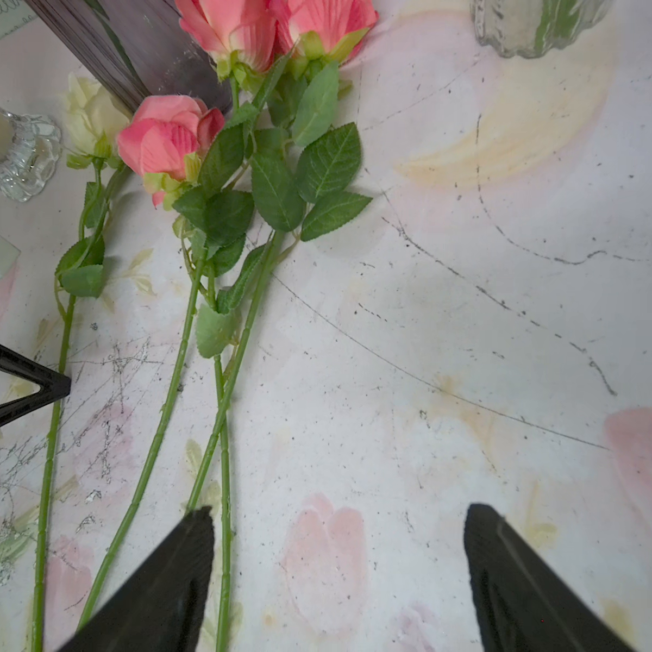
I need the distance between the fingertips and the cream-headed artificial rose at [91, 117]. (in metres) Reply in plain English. 0.337 m from the fingertips.
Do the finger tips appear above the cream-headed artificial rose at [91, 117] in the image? No.
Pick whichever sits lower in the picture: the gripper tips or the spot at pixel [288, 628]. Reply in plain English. In the picture, the spot at pixel [288, 628] appears lower than the gripper tips.
